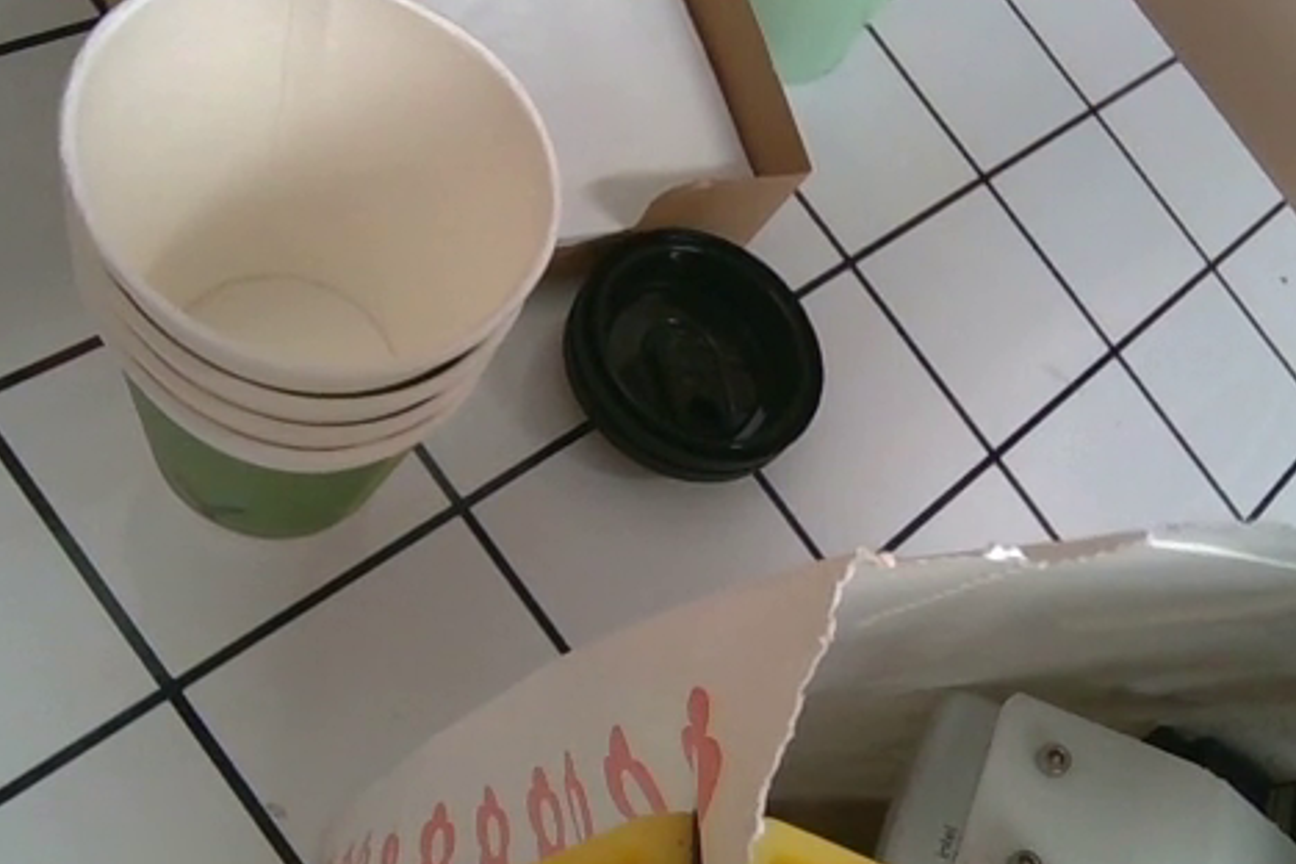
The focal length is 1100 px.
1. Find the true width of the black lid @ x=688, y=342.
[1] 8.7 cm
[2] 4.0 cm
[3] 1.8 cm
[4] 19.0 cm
1
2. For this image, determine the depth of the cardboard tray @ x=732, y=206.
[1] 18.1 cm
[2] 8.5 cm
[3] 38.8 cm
3
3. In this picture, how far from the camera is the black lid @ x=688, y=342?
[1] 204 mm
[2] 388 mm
2
